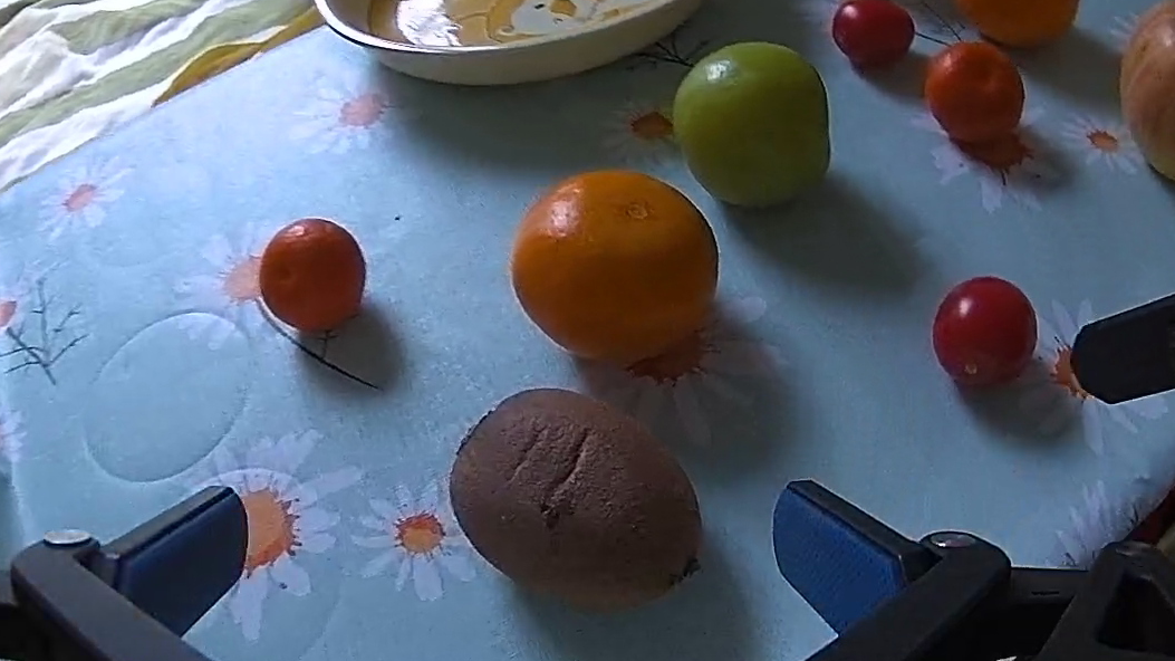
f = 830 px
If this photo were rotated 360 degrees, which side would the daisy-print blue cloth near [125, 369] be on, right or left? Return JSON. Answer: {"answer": "left"}
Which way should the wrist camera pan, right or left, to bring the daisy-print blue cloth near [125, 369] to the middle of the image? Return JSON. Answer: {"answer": "left"}
